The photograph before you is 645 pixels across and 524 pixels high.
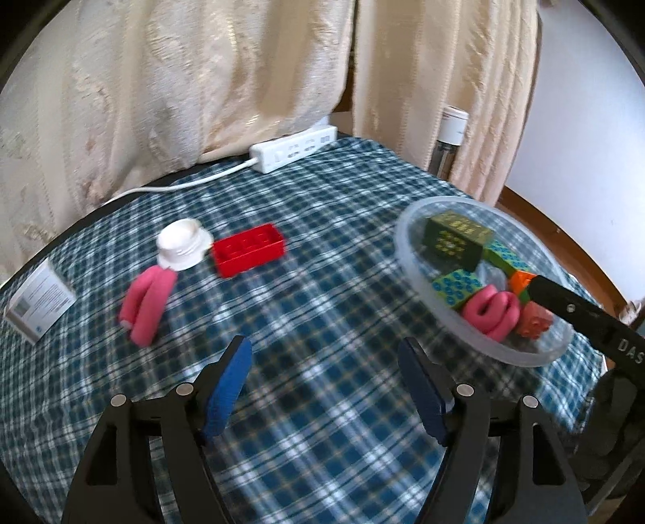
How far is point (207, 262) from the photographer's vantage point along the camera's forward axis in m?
0.225

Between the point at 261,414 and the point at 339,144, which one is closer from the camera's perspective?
the point at 261,414

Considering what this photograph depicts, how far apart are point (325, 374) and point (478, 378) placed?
0.398 feet

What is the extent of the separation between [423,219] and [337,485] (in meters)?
0.262

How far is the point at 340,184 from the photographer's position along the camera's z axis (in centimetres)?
33.6

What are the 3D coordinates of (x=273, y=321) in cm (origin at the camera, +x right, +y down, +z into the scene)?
(-3.9, 3.6, 18.6)

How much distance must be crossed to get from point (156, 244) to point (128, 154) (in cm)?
18.6

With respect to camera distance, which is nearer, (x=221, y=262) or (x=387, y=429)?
(x=387, y=429)

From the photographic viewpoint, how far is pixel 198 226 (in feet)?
0.749

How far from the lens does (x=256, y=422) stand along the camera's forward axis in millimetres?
134

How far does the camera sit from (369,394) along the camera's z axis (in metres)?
0.151

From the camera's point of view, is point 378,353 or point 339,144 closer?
point 378,353

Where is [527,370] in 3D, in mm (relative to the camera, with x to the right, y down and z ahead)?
(181, 86, 152)

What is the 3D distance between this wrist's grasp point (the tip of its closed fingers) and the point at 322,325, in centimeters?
5.6

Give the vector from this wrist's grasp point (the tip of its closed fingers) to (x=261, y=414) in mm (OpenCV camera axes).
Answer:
(-40, 56, 8)

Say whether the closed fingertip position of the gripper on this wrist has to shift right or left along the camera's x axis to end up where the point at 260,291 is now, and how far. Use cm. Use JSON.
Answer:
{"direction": "left", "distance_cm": 5.3}

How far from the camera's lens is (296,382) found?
0.155 meters

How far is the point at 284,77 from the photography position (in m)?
0.299

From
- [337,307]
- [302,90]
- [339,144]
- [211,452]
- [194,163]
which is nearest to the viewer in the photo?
[211,452]

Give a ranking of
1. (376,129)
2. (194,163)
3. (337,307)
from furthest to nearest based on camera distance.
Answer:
(376,129), (194,163), (337,307)

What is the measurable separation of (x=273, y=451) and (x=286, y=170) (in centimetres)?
36.2

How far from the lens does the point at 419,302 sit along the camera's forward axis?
20.4cm

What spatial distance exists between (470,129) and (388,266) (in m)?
0.760

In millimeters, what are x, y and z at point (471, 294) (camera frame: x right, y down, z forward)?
(130, 18, 191)

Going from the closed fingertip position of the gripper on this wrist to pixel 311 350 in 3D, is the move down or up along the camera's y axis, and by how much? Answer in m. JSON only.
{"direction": "down", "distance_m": 0.020}

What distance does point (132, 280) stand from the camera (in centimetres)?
20.4

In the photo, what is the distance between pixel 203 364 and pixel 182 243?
122mm
